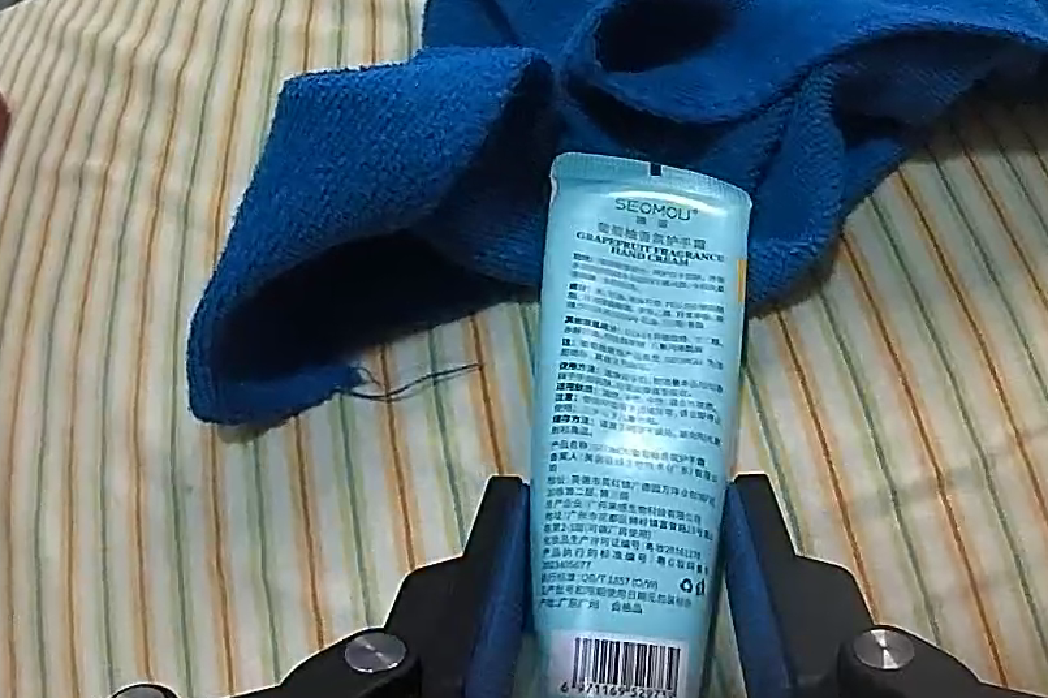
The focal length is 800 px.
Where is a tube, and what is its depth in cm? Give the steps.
Position in the image: (633, 457)
Endpoints: (531, 457), (731, 472)
Apparent size = √((731 − 531)² + (472 − 457)²) = 201 px
True size ≈ 3.0 cm
Distance = focal length × true size / apparent size = 800 × 3.0 / 201 = 11.9 cm
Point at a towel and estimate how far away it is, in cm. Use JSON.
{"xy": [646, 80], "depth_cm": 14.6}
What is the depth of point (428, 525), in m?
0.127
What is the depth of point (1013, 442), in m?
0.132
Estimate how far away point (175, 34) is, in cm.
19.5
